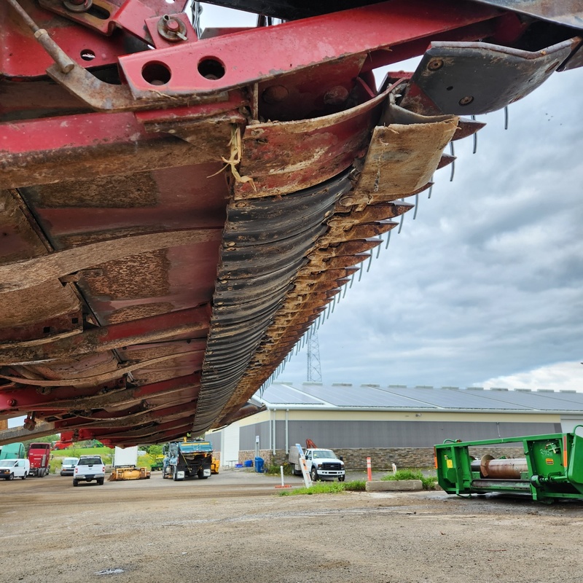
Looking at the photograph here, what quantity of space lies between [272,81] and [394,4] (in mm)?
553

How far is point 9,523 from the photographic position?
9.86 metres

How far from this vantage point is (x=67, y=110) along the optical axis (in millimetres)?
2297

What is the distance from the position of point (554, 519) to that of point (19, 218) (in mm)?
7506

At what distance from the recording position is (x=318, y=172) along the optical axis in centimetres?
234

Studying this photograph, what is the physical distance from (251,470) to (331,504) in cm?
2307

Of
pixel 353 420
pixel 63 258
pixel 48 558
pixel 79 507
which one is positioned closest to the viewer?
pixel 63 258

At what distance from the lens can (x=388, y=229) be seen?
3.53m

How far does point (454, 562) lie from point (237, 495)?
11174 mm

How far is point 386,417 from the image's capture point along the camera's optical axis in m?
29.7

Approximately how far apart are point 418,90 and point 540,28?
648mm

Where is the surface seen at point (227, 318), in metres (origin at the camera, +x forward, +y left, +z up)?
(4.22, 0.51, -0.21)

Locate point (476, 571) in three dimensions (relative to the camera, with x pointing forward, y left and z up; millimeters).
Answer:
(4391, -1521, -2307)

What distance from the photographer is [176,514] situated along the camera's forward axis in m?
9.88

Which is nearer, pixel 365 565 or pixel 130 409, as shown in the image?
pixel 365 565

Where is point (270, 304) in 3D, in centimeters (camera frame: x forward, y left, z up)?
(438, 18, -10)

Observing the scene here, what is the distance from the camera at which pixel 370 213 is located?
126 inches

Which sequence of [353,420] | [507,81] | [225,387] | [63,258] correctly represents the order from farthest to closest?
[353,420]
[225,387]
[63,258]
[507,81]

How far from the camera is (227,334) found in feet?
15.3

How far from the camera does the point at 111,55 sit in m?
2.10

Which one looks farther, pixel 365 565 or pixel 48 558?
pixel 48 558

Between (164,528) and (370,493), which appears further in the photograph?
(370,493)

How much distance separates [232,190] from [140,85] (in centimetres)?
74
